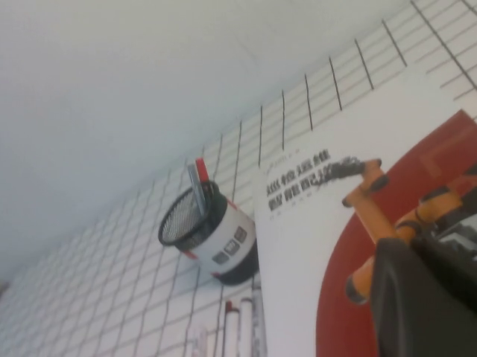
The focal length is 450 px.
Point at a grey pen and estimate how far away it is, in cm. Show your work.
Position in the image: (197, 190)
Edge pixels: (190, 164), (204, 214)
Apparent span = sqrt((204 - 190)^2 + (214 - 164)^2) = 52 px
Physical span: about 6.0 cm
Depth = focal length * physical span / apparent span = 450 * 6.0 / 52 = 51.9 cm
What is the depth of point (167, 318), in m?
0.568
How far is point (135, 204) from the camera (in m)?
0.927
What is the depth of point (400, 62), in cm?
58.1
